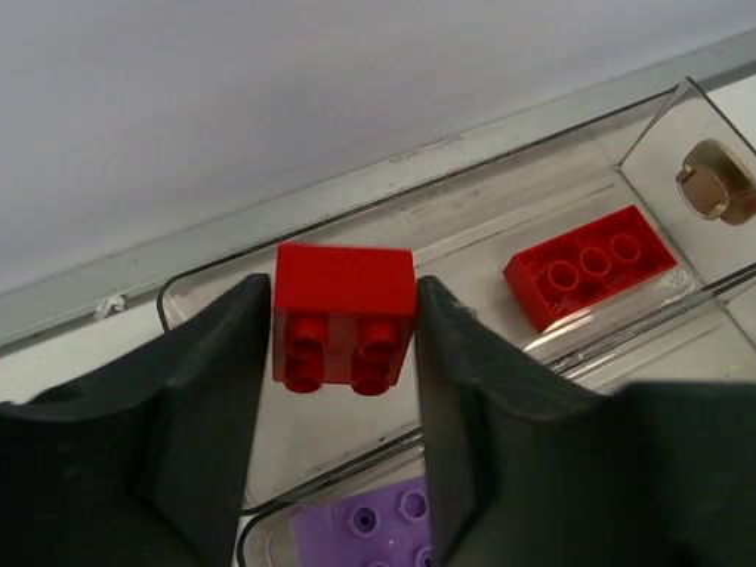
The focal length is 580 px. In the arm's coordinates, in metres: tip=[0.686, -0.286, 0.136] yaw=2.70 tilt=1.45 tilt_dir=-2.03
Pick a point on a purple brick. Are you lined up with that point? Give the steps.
Purple brick: pixel (376, 529)
Where the gripper would land if lowered vertically: (338, 287)
Error right in the image: about 0.015 m
Error up in the image: about -0.051 m
Image right, in the arm's axes = (cos(yaw), sin(yaw)) = (cos(2.70), sin(2.70)) = (-0.904, 0.427)
Image up, in the arm's axes = (-sin(yaw), cos(yaw)) = (-0.427, -0.904)
Move = error right * image right + error up * image up = 0.015 * (-0.904, 0.427) + (-0.051) * (-0.427, -0.904) = (0.008, 0.053) m
Goal = tip + move = (0.686, -0.286) + (0.008, 0.053) = (0.694, -0.233) m
Length of the move = sqrt(0.008^2 + 0.053^2) = 0.054 m
Lined up (within 0.02 m)? 0.054 >= 0.02, so no
